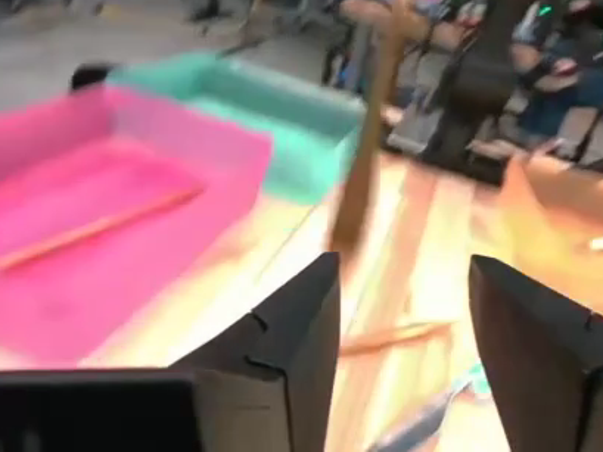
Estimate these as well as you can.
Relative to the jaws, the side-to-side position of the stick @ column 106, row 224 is 216 mm to the left.
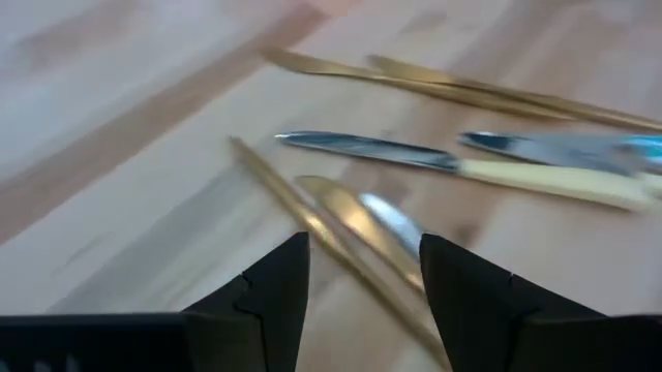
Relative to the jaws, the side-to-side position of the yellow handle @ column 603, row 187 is 140 mm to the right.
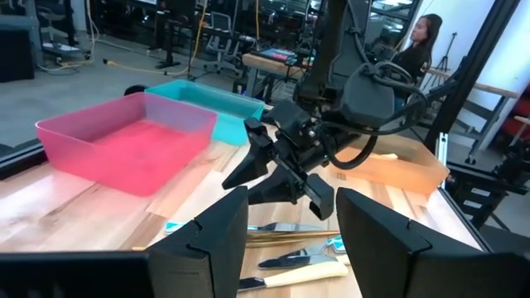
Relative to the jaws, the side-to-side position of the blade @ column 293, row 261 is 21 mm to the right.
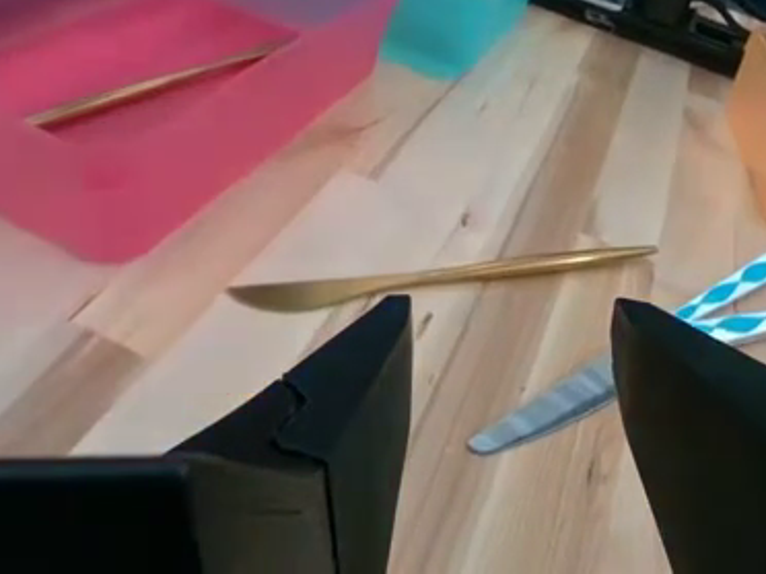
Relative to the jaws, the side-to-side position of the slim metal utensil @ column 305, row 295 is 74 mm to the left.
